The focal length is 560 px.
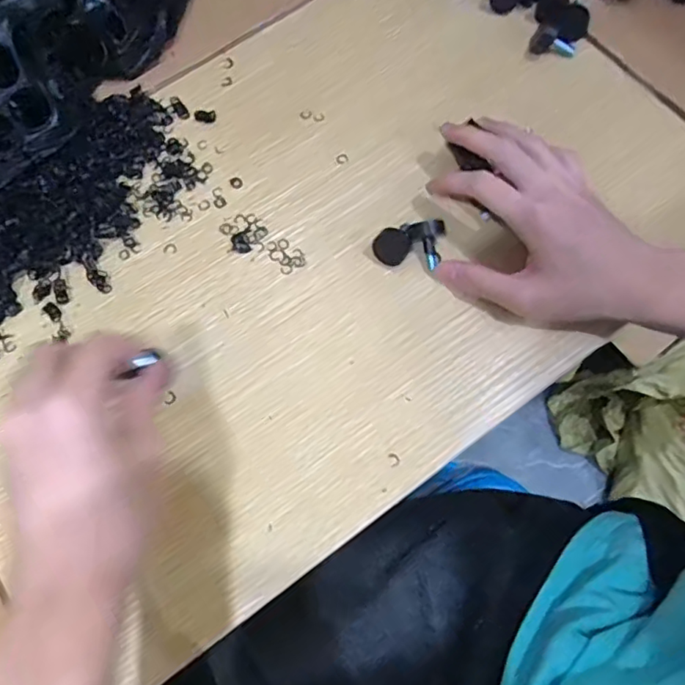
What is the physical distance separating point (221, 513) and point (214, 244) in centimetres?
18.7

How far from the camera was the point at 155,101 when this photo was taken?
1.453 ft

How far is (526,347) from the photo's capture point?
0.373 m

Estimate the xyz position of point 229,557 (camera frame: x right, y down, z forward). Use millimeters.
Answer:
(-68, 130, 335)

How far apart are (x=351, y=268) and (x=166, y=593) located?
0.780 ft

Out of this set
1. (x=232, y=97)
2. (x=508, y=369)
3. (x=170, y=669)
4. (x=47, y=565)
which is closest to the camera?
(x=47, y=565)

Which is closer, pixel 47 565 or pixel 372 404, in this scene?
pixel 47 565

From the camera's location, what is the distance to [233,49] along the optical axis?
0.459 metres

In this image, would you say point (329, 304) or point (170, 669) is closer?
point (170, 669)

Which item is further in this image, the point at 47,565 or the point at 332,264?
the point at 332,264

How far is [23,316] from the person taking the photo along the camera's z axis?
1.275 feet

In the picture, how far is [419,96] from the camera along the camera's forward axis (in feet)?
1.420

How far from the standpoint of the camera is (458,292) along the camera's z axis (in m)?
0.384

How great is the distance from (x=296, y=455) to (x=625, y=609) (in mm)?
249

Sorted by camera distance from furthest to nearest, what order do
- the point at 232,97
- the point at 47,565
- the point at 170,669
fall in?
1. the point at 232,97
2. the point at 170,669
3. the point at 47,565

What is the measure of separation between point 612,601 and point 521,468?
699mm

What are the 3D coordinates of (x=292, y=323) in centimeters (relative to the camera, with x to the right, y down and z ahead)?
(-3.4, -1.3, 38.0)

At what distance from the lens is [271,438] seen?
1.165 feet

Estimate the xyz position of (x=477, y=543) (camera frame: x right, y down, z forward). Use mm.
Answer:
(117, 174, 482)

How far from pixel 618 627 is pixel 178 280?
1.257ft

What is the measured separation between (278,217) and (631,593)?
1.195ft

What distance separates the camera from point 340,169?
0.422m

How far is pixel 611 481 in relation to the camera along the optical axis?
3.529 ft
